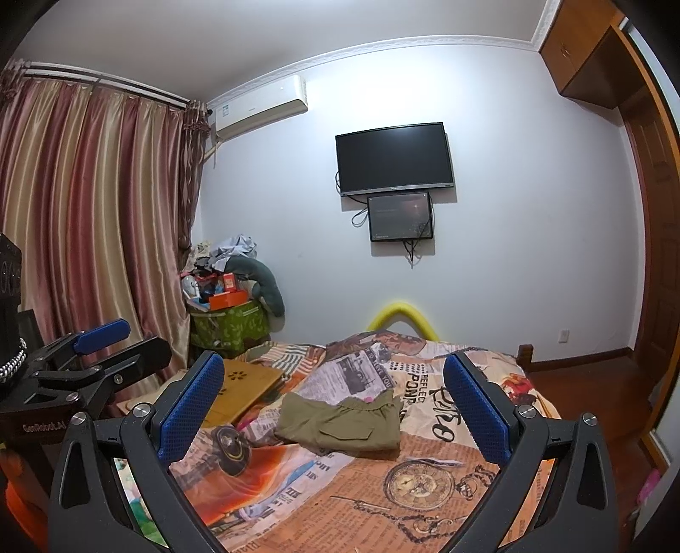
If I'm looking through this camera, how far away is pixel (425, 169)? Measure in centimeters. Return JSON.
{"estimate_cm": 143.3}
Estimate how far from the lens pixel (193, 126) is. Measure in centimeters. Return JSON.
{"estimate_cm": 181.5}
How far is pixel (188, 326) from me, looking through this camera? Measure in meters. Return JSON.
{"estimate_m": 1.692}
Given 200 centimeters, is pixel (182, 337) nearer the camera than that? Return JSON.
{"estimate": true}
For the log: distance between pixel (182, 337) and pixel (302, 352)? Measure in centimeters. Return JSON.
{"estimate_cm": 99.9}
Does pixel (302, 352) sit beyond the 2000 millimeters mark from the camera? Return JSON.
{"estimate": false}
